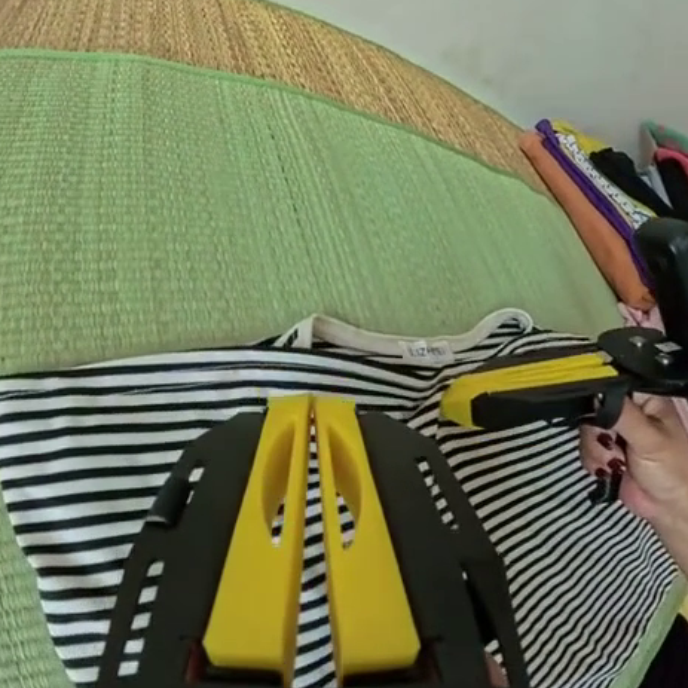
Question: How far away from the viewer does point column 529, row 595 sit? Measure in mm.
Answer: about 334 millimeters

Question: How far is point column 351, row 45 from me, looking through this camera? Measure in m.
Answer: about 0.771 meters

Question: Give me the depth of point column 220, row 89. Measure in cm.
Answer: about 46.0 centimeters

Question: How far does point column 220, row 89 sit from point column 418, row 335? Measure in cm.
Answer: about 38.0 centimeters

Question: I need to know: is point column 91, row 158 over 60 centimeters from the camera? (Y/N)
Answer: N

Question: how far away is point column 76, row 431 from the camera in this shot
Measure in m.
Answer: about 0.206 meters

